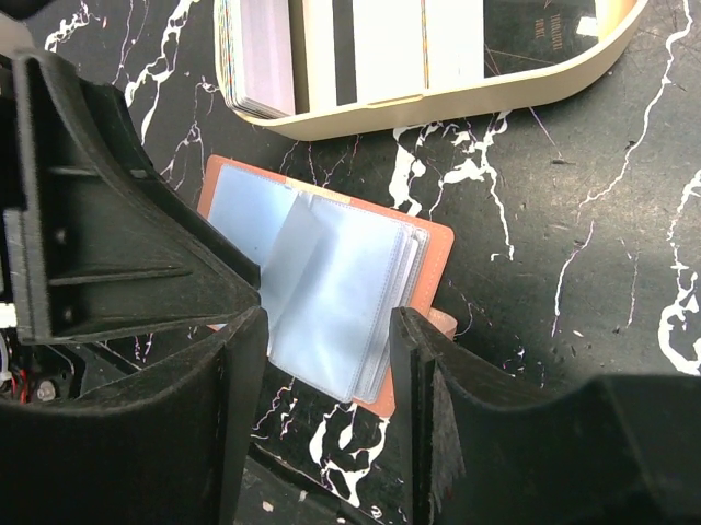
- the tan tray @ (549, 84) forward offset from fingertips along the tool axis: 7.5 centimeters
- the tan tray @ (549, 84) left-right relation to gripper: Right
